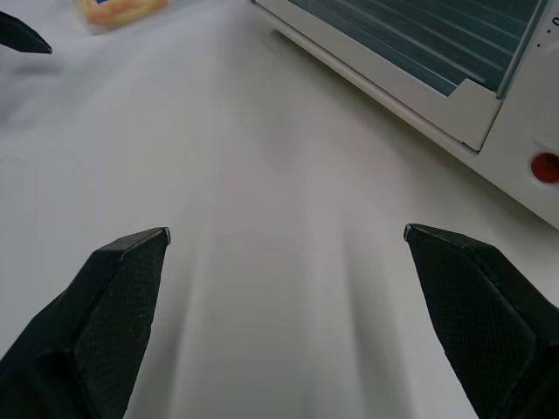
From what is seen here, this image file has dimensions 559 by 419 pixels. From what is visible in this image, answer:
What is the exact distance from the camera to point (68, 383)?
0.183ft

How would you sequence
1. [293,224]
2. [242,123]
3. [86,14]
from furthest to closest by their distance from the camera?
1. [86,14]
2. [242,123]
3. [293,224]

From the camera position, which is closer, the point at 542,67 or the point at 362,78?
the point at 542,67

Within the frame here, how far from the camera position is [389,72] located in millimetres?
191

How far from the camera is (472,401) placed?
7.0 cm

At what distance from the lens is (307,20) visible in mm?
240

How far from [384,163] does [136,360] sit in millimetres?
170

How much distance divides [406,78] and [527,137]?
0.073 m

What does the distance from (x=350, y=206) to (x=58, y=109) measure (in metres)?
0.263

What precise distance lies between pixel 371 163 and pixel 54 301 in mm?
179

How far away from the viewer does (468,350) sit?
0.234ft

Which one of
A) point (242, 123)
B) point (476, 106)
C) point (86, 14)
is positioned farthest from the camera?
point (86, 14)

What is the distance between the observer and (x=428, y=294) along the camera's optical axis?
0.294 ft

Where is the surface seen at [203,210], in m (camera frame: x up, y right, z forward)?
(-0.002, -0.041, 0.198)

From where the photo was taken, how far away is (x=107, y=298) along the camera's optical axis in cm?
6.5

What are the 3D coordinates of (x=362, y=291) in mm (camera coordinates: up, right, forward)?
(-38, 40, 155)

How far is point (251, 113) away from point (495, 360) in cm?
22.2

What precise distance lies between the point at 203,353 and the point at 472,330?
0.359 feet

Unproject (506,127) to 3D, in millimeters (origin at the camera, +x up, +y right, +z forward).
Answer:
(32, 93, 137)

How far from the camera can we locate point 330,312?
151 millimetres

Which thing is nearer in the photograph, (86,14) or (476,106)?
(476,106)

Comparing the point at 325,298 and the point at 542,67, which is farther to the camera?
the point at 325,298

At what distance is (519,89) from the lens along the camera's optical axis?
0.418ft
